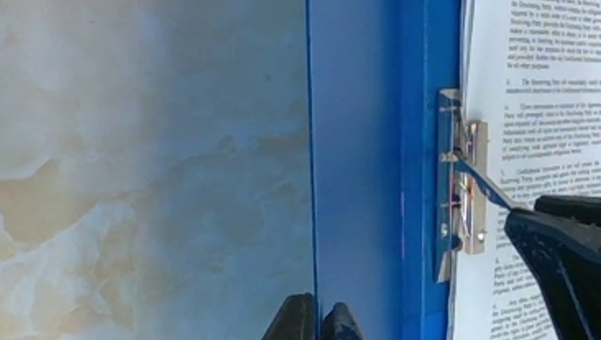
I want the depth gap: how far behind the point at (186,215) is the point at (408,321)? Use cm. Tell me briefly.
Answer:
About 6.8 cm.
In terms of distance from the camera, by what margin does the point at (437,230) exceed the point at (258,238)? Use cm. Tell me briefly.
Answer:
Estimated 4.9 cm.
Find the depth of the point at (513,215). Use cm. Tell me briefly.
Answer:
About 28.7 cm from the camera.
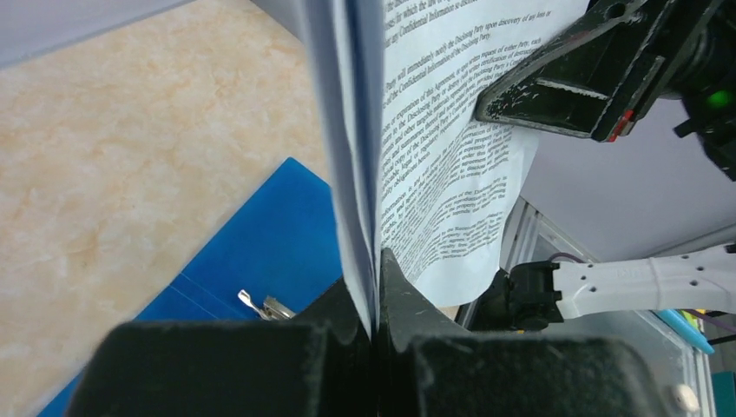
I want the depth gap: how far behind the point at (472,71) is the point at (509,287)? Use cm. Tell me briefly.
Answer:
About 40.8 cm.
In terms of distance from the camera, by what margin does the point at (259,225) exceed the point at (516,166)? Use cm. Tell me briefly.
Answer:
Estimated 29.5 cm.
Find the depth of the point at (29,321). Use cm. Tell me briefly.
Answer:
About 37.4 cm from the camera.
